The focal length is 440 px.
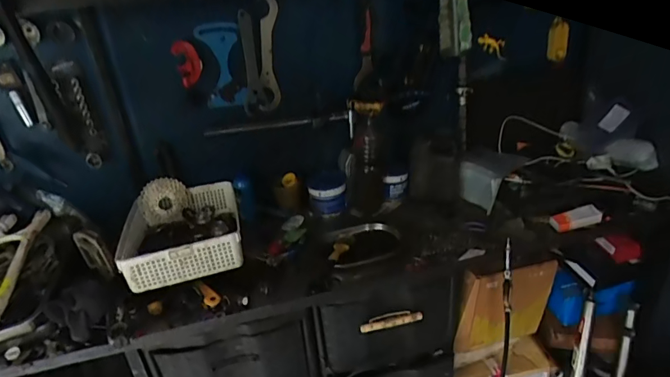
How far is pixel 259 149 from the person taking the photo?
123.6 cm

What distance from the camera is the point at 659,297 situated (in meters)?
1.166

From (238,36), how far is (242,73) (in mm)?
86

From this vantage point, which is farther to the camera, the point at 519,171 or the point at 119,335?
the point at 519,171

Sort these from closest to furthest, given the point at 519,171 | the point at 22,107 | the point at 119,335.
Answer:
the point at 119,335
the point at 22,107
the point at 519,171

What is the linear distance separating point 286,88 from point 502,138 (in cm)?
61.5

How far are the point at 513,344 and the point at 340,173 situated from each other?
677mm

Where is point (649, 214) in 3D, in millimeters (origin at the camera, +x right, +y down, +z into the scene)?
(737, 60, 1035)

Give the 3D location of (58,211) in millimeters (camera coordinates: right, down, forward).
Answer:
(-687, 57, 1099)

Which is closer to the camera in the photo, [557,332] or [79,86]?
[79,86]

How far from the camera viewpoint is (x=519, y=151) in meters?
1.294

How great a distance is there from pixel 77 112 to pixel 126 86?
12.2 centimetres

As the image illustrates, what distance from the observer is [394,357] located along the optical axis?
1.047 metres

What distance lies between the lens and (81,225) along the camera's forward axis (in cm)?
111.8

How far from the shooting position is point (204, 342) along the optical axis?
0.882 metres

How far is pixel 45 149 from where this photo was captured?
1019 mm

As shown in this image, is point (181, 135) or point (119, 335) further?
point (181, 135)

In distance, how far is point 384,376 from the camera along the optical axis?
1.013 metres

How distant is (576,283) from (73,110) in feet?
4.405

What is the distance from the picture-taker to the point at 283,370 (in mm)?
974

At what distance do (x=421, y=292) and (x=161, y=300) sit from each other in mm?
551

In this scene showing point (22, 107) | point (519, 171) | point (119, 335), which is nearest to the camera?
point (119, 335)

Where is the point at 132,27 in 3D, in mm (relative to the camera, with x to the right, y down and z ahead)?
(-438, -348, 958)
